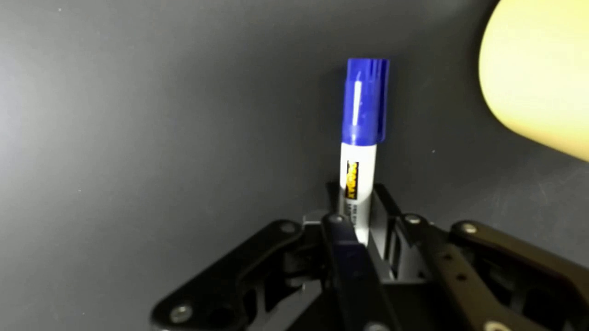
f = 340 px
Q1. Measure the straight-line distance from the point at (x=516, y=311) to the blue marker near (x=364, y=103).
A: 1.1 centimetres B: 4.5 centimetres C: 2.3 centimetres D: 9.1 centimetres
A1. D

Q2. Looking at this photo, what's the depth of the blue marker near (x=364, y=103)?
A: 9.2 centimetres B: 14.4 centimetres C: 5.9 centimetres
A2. B

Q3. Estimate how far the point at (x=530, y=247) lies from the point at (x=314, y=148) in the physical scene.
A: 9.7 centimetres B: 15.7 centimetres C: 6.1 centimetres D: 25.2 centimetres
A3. A

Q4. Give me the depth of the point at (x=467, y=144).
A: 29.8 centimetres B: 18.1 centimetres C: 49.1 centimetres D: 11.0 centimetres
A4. B

